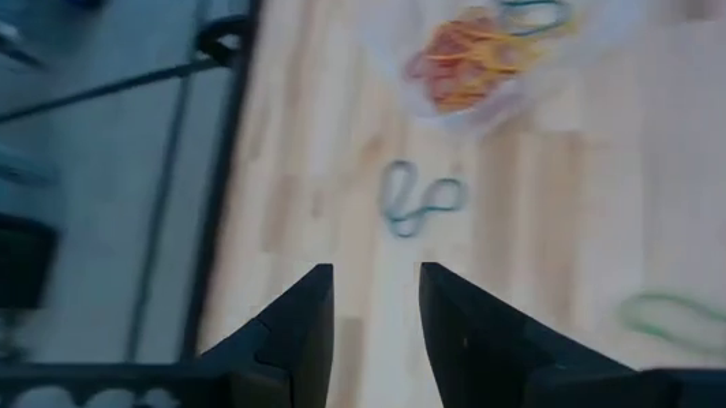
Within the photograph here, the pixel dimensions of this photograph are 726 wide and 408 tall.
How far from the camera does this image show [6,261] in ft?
7.527

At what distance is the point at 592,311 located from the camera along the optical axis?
333 millimetres

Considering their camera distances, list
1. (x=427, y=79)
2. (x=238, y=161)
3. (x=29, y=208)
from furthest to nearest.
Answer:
(x=29, y=208)
(x=238, y=161)
(x=427, y=79)

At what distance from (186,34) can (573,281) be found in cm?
240.0

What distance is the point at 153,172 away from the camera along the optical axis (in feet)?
7.044

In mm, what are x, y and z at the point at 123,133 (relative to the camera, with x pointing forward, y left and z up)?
(2383, 1333, 395)

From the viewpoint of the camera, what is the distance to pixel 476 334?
7.3cm

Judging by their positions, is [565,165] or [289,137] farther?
[289,137]

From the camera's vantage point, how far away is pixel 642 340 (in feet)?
1.031

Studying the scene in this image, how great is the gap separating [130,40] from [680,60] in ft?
9.521

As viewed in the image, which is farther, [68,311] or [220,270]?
[68,311]

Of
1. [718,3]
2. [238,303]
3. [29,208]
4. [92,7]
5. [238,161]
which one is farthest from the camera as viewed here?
[92,7]

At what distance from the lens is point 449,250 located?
1.312ft

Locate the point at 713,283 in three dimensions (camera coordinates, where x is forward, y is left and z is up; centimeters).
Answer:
(30.3, -23.3, -5.3)

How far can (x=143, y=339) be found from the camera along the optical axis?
6.179 feet

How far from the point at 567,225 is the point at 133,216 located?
2226 mm

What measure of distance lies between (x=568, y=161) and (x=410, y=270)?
0.537 ft

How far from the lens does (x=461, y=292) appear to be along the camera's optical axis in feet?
0.290

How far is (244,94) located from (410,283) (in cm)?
35.4

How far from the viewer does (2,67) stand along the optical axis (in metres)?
3.411

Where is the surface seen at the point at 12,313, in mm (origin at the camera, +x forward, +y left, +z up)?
(2507, 2095, -653)

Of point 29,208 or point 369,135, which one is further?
point 29,208

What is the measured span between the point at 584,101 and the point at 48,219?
121.36 inches
